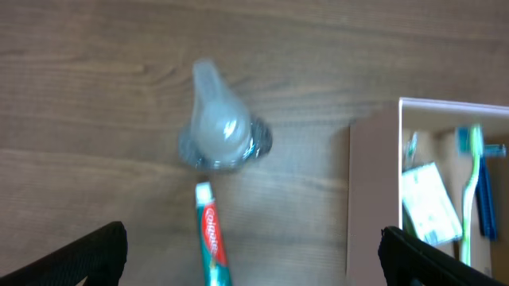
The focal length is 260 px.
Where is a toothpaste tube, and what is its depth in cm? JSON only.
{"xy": [216, 270], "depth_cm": 28.2}
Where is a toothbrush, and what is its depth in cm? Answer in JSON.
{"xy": [475, 142], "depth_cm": 28.1}
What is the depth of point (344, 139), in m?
0.33
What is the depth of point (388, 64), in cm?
35.1
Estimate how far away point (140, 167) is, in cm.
30.7
